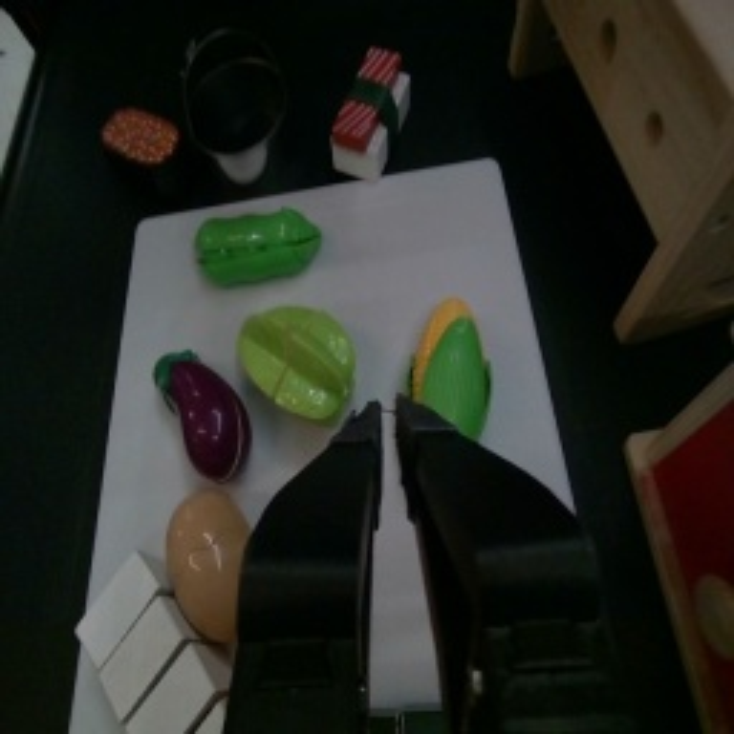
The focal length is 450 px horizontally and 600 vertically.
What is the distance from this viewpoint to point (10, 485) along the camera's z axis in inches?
10.58

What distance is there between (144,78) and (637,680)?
1.632 ft

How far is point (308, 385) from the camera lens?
0.816ft

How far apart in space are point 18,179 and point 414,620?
40.6cm

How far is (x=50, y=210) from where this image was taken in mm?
355

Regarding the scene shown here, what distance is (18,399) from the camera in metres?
0.291

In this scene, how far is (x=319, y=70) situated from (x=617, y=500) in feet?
1.132

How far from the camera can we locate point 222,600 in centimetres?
21.5

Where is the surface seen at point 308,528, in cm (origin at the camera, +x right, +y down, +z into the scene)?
(-1.1, 2.2, 7.9)

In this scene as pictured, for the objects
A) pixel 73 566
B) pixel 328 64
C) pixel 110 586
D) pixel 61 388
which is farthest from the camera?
pixel 328 64

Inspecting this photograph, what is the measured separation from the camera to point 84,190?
36.1 centimetres

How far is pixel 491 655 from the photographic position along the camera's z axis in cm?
7.0

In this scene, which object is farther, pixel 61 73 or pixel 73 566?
pixel 61 73

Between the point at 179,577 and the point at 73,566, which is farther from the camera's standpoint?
the point at 73,566

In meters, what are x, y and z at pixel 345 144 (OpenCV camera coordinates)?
(-0.017, -0.118, 0.320)

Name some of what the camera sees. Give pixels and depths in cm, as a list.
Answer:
- corn [454,368]: 23.0 cm

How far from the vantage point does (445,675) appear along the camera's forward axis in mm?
103

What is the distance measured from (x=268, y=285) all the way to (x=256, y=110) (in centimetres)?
13.5
